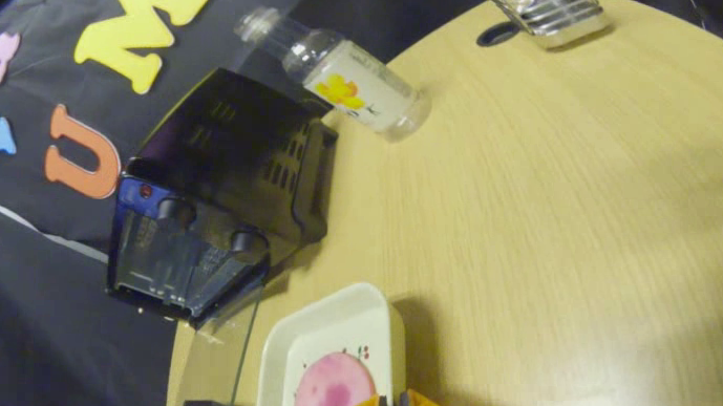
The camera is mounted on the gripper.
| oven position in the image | (229, 165) |
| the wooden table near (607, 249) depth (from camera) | 11.8 centimetres |
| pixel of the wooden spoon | not found |
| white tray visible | yes |
